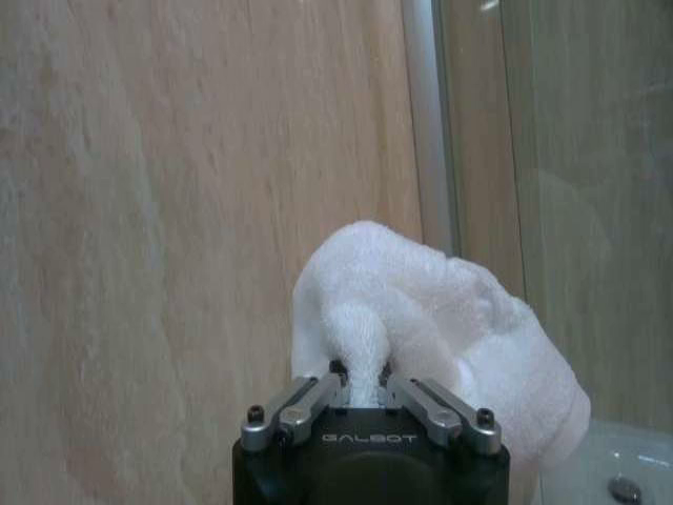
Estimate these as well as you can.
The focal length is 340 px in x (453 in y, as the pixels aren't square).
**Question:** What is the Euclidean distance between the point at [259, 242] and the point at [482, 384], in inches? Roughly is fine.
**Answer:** Roughly 7 inches.

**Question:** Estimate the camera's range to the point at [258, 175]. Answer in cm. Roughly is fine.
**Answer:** Roughly 28 centimetres.

